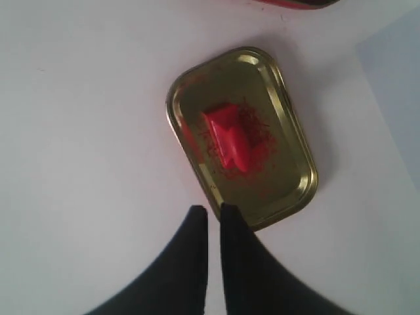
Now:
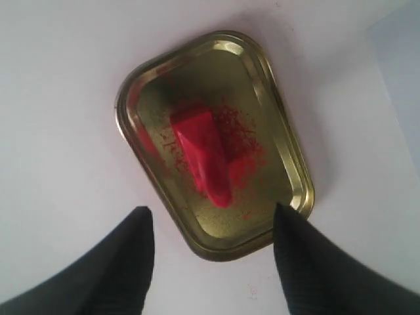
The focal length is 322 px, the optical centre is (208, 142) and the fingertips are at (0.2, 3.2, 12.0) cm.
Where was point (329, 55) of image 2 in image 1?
[327, 66]
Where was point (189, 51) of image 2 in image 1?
[220, 62]
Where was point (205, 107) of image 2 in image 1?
[231, 105]
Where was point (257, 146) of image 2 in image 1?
[270, 137]
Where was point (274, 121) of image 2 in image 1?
[284, 118]
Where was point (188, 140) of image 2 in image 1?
[219, 127]
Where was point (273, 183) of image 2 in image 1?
[284, 168]
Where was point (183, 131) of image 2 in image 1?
[215, 120]
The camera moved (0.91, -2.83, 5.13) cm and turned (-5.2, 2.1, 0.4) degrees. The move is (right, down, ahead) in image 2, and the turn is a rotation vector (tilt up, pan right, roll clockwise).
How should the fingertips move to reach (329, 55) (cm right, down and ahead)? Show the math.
Same point in image 1: (327, 66)
Lens distortion: small
Without the rotation = (327, 66) rotated by (5.2, -2.1, -0.4) degrees = (316, 35)
Disparity in y = 35 - 55 = -20 px
Pixels from centre = 35 - 142 = -107 px
Depth = (focal length × move down - pixels from centre × move ahead) / disparity = (322 × (-2.83) - (-107) × 5.13) / (-20) = (-911.26 - (-548.91)) / (-20) = -362.35 / (-20) = 18.1 cm
Right of the camera = (x - centre x) × depth / focal length = (329 - 208) × 18.1 / 322 = 6.8 cm
Down from the camera = (y - centre y) × depth / focal length = (55 - 142) × 18.1 / 322 = -4.9 cm
Offset = (right, down, depth) - fingertips = (6.8, -4.9, 18.1) - (0.2, 3.2, 12.0) = (6.6, -8.1, 6.1) cm
Would closing now pinch that exact spot? no
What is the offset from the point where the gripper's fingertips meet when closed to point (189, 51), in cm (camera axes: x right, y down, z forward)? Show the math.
Same point in image 1: (220, 62)
Lens distortion: small
Without the rotation = (220, 62) rotated by (5.2, -2.1, -0.4) degrees = (208, 30)
Disparity in y = 30 - 51 = -21 px
Pixels from centre = 30 - 142 = -112 px
Depth = (focal length × move down - pixels from centre × move ahead) / disparity = (322 × (-2.83) - (-112) × 5.13) / (-21) = (-911.26 - (-574.56)) / (-21) = -336.7 / (-21) = 16.0 cm
Right of the camera = (x - centre x) × depth / focal length = (189 - 208) × 16.0 / 322 = -0.9 cm
Down from the camera = (y - centre y) × depth / focal length = (51 - 142) × 16.0 / 322 = -4.5 cm
Offset = (right, down, depth) - fingertips = (-0.9, -4.5, 16.0) - (0.2, 3.2, 12.0) = (-1.1, -7.7, 4.0) cm
Would closing now pinch that exact spot? no
